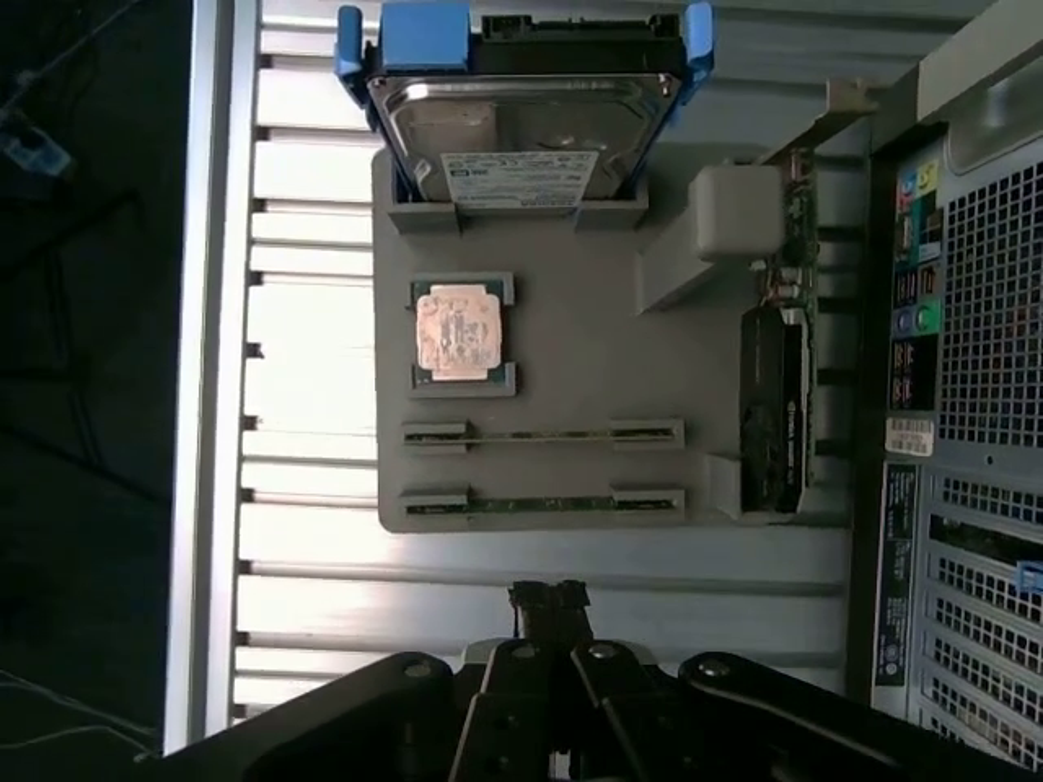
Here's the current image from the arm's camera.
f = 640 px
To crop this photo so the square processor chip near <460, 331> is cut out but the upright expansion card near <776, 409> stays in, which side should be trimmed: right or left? left
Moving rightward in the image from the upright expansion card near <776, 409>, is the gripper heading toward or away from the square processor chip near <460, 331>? away from
